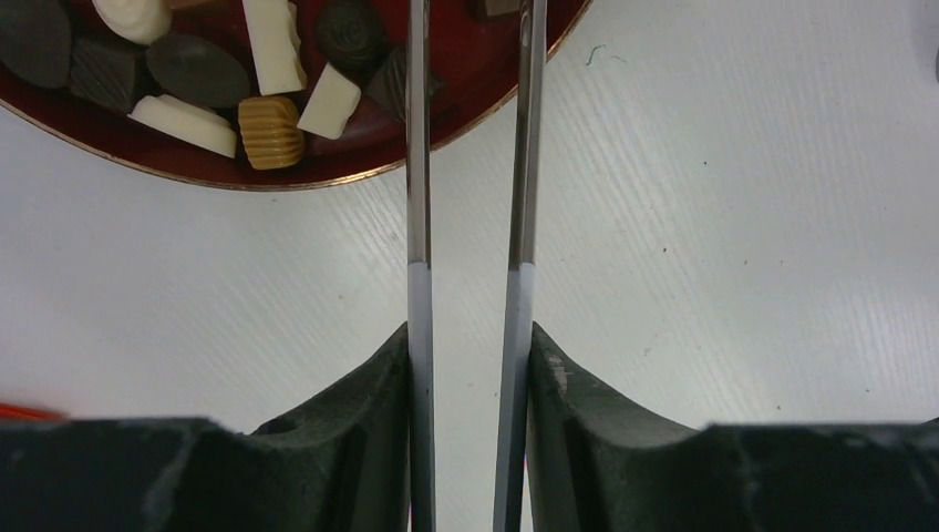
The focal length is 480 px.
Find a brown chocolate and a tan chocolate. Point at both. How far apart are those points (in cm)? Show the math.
Brown chocolate: pixel (112, 82), depth ~ 18.6 cm
Tan chocolate: pixel (268, 116), depth ~ 18.6 cm
Offset in the image plane ~ 6.3 cm
Depth offset = 18.6 - 18.6 = 0.0 cm
Total distance = sqrt(offset in the image plane**2 + depth offset**2) = sqrt(6.3**2 + 0.0**2) = 6.3 cm
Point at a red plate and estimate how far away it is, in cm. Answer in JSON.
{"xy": [474, 47], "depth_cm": 20.4}
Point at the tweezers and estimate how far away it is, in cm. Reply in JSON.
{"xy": [533, 44], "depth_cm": 11.6}
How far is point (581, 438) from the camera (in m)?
0.063
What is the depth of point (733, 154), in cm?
23.3
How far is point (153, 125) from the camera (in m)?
0.184
